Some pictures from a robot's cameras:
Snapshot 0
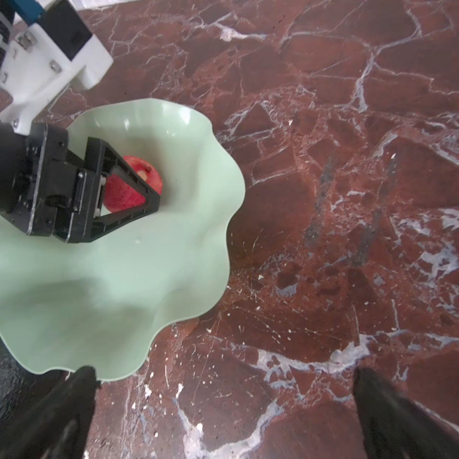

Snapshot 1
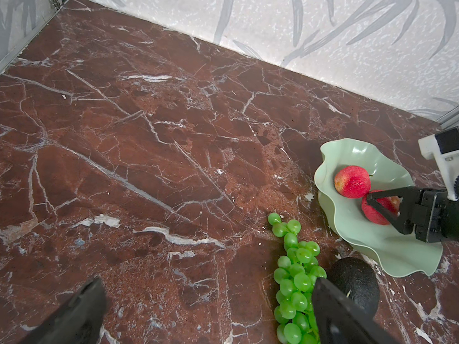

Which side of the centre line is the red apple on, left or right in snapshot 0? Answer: left
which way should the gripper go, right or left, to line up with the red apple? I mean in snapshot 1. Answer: right
